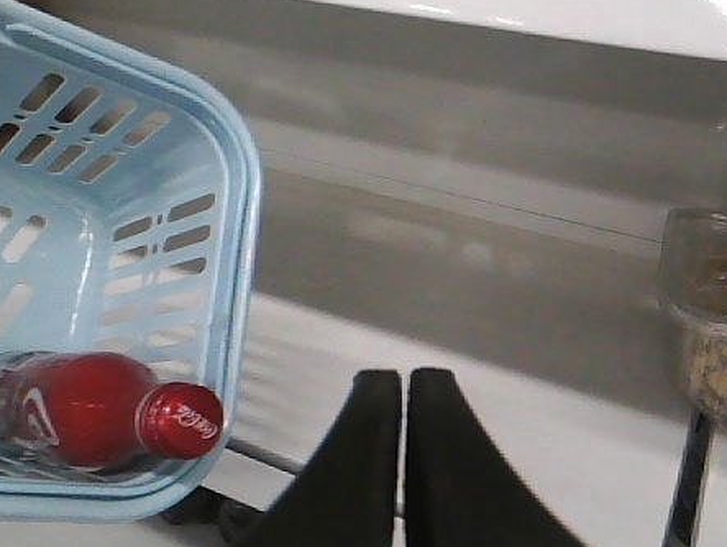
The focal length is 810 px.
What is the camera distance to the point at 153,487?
0.358m

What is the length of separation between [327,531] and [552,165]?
2.074ft

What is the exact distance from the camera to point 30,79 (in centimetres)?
38.7

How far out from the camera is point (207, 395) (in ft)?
1.150

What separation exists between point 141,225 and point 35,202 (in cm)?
5.9

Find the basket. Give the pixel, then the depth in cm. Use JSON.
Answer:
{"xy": [77, 186], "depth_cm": 48.8}

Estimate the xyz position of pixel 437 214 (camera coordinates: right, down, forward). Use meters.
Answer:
(0.068, -0.054, 0.743)

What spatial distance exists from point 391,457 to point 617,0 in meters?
0.223

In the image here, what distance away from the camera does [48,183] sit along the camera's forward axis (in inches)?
18.70

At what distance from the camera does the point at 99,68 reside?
37.6cm

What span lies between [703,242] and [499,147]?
0.216m

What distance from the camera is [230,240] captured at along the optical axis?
405 millimetres

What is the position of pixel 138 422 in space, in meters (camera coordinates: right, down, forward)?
(-0.093, 0.062, 0.350)

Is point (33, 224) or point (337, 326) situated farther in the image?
point (337, 326)

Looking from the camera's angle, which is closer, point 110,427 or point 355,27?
point 110,427

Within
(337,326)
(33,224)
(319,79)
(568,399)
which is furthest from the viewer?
(319,79)

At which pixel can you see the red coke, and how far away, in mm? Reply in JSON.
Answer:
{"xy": [87, 411], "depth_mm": 357}

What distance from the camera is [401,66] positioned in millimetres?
706

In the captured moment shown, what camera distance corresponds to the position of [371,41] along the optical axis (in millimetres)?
710
